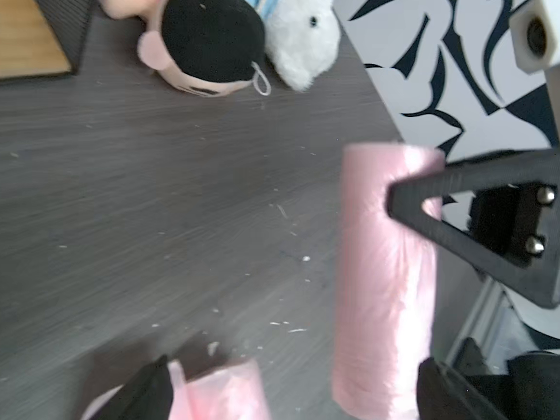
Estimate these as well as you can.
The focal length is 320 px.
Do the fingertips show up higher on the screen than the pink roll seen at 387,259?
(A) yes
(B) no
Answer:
B
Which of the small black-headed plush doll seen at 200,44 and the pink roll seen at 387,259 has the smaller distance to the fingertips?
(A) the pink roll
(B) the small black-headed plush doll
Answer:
A
